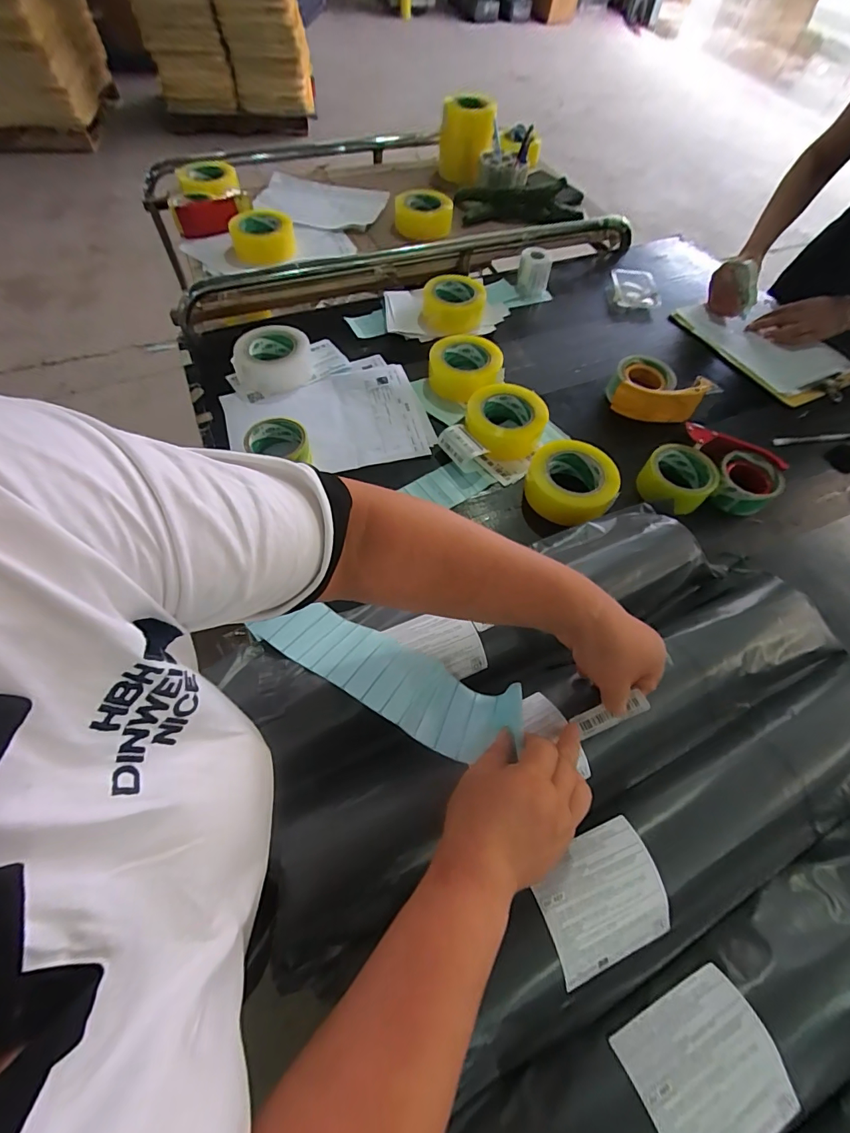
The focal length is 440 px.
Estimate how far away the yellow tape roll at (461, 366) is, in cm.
81.1
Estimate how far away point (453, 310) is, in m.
0.884
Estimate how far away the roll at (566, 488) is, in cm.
67.3
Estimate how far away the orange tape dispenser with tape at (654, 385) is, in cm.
79.0
